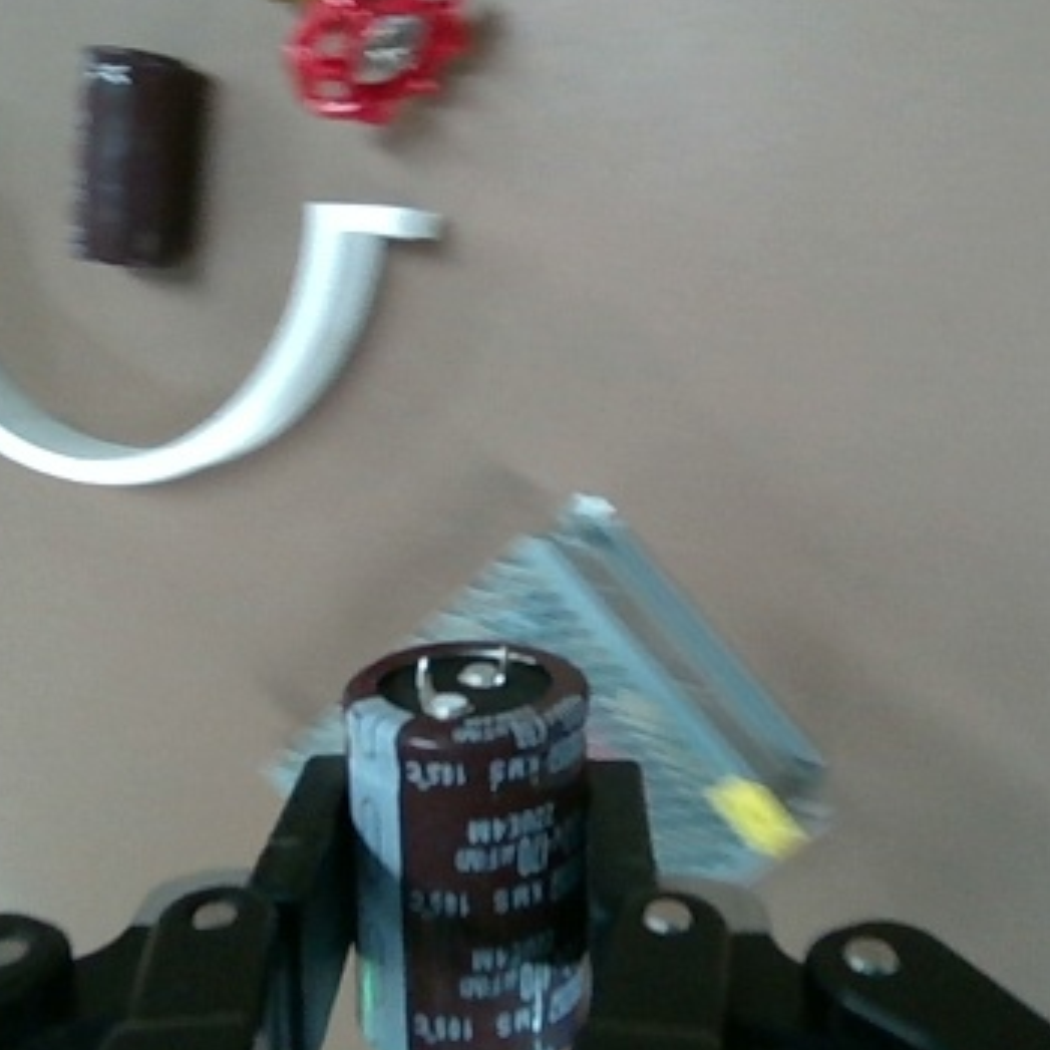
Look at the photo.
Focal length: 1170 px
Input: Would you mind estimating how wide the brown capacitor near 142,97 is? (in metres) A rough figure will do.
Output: About 0.03 m.
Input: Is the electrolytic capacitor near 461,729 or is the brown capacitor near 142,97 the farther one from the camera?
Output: The brown capacitor.
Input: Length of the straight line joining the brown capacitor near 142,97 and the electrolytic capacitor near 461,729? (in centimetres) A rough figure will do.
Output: About 26 cm.
